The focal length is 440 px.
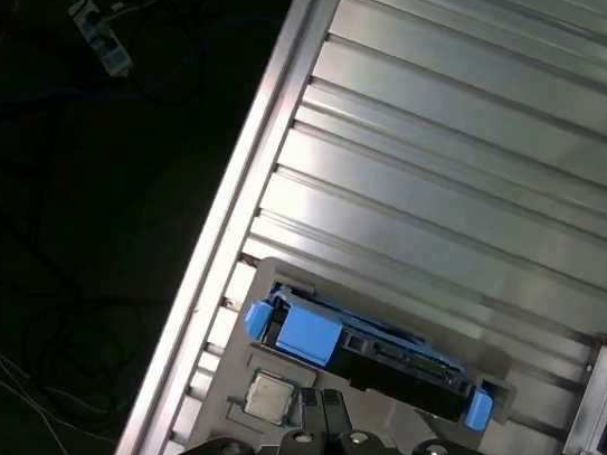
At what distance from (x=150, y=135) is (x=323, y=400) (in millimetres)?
1183

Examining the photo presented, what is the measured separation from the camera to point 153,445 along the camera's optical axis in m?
0.356

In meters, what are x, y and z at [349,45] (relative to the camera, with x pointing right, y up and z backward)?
(0.039, 0.154, -0.380)

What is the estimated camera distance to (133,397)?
116.8 cm

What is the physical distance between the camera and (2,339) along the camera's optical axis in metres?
1.180

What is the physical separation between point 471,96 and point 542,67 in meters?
0.065

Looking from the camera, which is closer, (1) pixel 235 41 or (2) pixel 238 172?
(2) pixel 238 172

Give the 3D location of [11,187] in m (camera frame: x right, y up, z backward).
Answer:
(-0.807, 0.112, -1.188)

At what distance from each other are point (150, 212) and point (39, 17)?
24.70 inches

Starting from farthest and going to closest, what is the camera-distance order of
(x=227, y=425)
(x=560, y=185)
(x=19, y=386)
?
(x=19, y=386) → (x=560, y=185) → (x=227, y=425)

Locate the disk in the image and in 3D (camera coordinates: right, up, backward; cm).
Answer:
(377, 353), at (3.5, -6.0, -20.9)

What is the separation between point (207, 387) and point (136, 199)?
3.083 ft

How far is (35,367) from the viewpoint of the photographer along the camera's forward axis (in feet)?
3.863

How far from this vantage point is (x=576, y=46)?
1.243 feet

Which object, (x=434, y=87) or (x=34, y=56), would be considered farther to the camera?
(x=34, y=56)

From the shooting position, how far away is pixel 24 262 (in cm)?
118.5

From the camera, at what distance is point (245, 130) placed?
0.372 metres

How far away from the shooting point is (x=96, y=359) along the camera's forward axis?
3.858 ft
